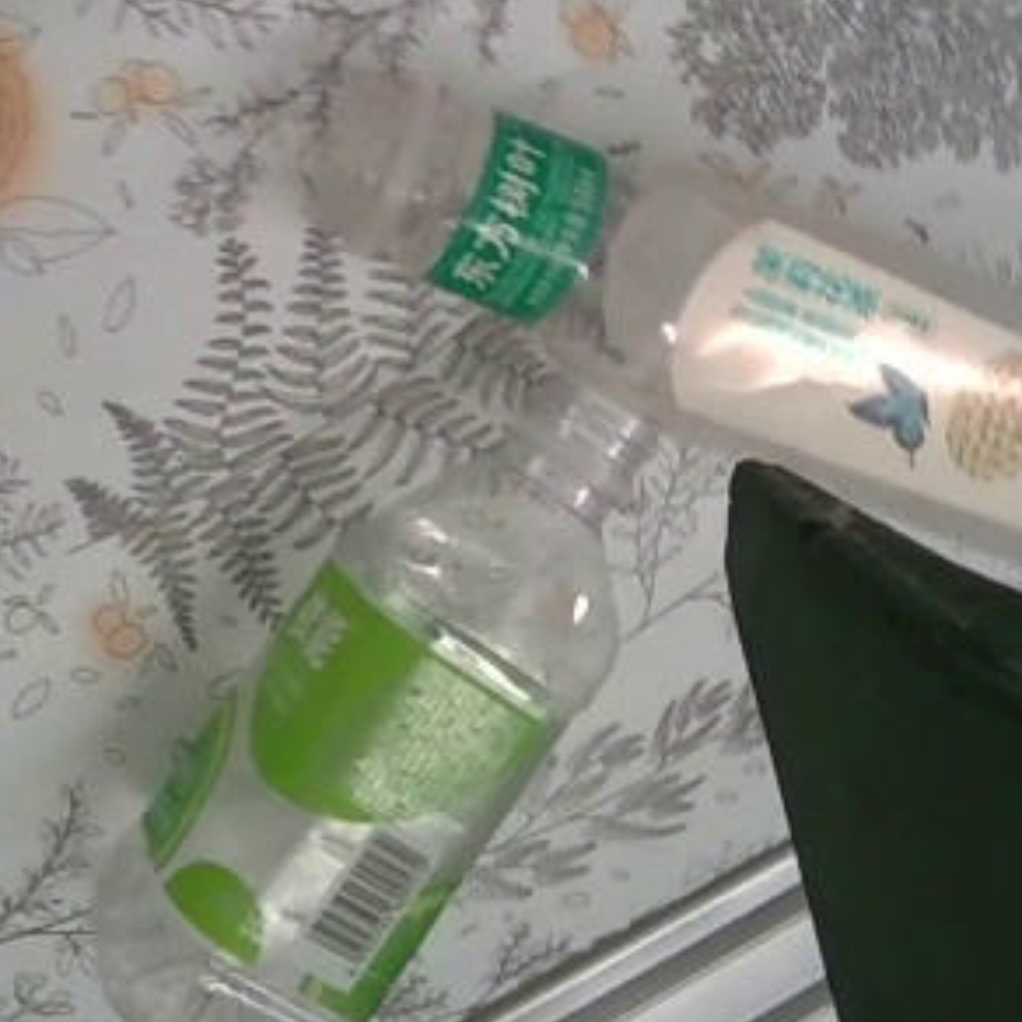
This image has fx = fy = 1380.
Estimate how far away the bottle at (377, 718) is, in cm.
28.4
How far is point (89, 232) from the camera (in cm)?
30.4
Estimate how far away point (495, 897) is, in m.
0.345
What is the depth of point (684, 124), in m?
0.339
